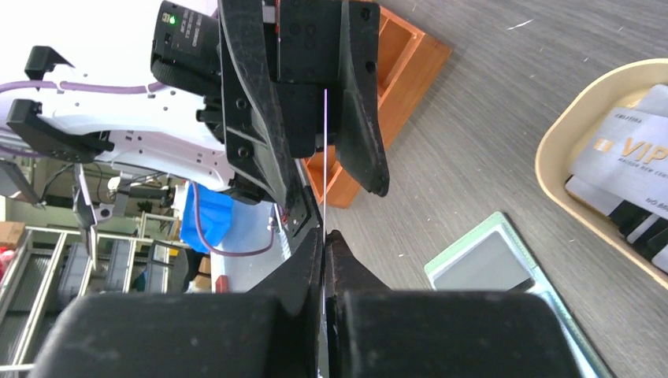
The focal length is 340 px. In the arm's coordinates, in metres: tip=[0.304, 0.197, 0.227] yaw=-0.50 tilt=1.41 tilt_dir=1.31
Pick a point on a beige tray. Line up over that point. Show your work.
Beige tray: at (622, 86)
Spot straight below the gripper: (552, 280)
Offset right in the image ≈ 0.088 m
Offset up in the image ≈ 0.112 m
Image right, in the arm's axes = (cos(yaw), sin(yaw)) = (cos(-0.50), sin(-0.50)) = (0.878, -0.479)
Image up, in the arm's axes = (-sin(yaw), cos(yaw)) = (0.479, 0.878)
Move = offset right × image right + offset up × image up = 0.088 × (0.878, -0.479) + 0.112 × (0.479, 0.878) = (0.131, 0.056) m
Goal = tip + move = (0.304, 0.197) + (0.131, 0.056) = (0.435, 0.253) m
Distance to move = √(0.131² + 0.056²) = 0.142 m
Lined up before moving (within 0.02 m)? 0.142 ≥ 0.02, so no
